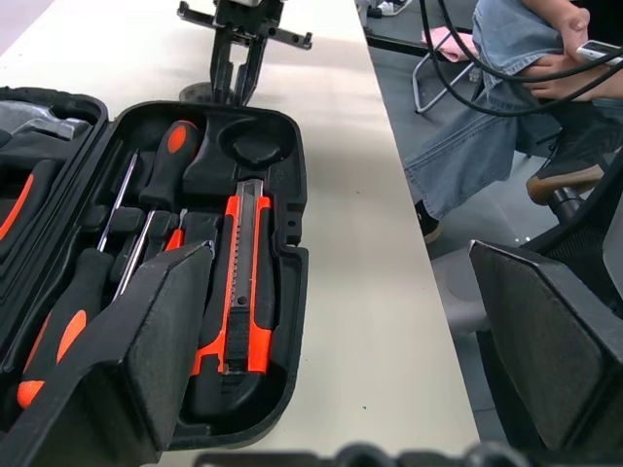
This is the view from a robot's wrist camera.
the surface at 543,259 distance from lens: 8.0 cm
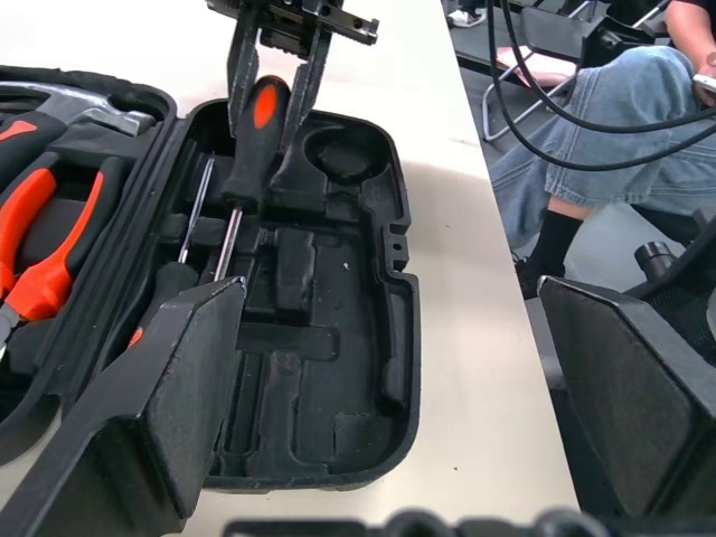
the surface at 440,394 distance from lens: 22.1 cm
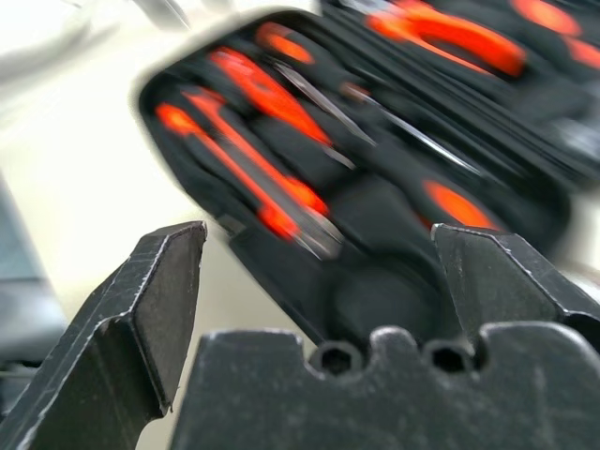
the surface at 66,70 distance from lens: 30.1 cm
